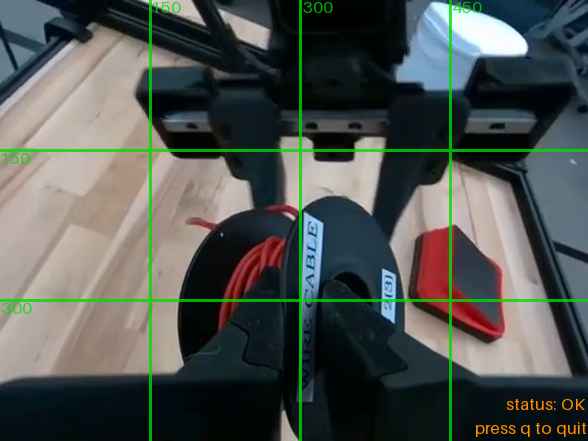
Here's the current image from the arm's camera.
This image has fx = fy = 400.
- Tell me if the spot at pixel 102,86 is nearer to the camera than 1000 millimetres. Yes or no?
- Yes
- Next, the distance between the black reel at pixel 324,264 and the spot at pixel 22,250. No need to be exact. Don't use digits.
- Three hundred forty-two millimetres
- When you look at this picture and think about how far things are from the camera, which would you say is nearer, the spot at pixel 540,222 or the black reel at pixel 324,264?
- The black reel at pixel 324,264
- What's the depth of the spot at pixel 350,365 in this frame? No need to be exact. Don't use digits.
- Sixty-nine millimetres
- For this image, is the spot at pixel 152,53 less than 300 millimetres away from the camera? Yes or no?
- No
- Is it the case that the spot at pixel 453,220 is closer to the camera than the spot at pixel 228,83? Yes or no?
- No
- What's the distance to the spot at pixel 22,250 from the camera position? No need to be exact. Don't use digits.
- Three hundred thirty-six millimetres
